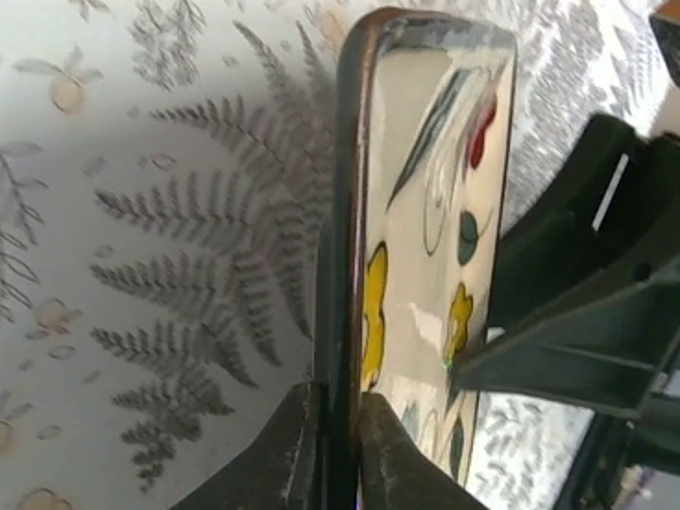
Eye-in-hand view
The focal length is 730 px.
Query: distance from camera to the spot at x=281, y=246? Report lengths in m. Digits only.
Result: 0.253
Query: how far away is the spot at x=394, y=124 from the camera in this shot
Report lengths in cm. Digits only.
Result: 14.4
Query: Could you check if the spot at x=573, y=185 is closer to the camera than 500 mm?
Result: Yes.
